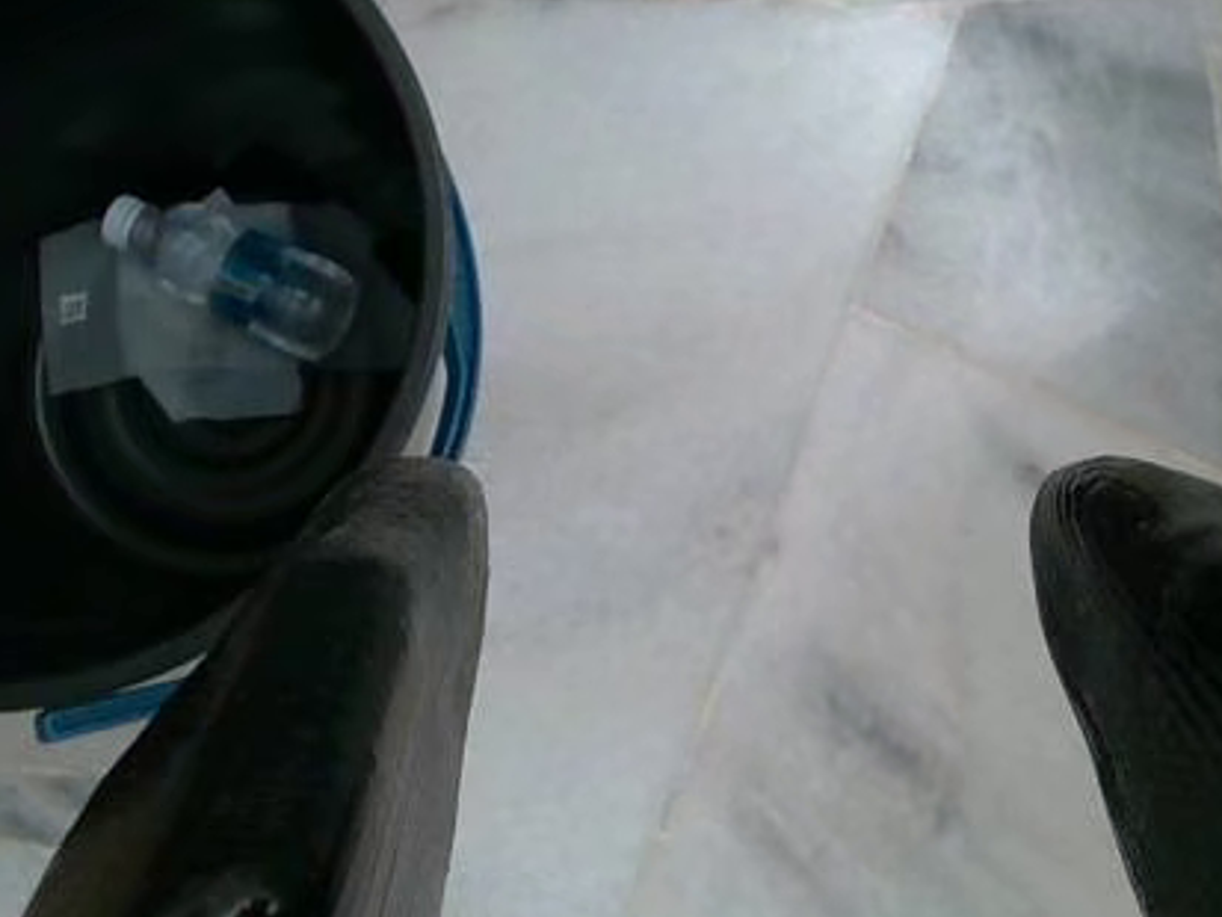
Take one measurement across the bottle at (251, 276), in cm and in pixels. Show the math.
Real size ~ 13.4 cm
Edges: (120, 198), (343, 332)
Apparent size = sqrt((343 - 120)**2 + (332 - 198)**2) = 260 px
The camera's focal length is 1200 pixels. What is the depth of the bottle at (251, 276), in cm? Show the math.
Distance from the camera = focal length * real size / apparent size = 1200 * 13.4 / 260 = 61.8 cm
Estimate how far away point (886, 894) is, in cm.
64.5
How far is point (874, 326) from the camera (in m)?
0.672
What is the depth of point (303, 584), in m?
0.069
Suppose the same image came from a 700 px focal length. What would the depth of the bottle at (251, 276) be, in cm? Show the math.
Distance from the camera = focal length * real size / apparent size = 700 * 13.4 / 260 = 36.1 cm
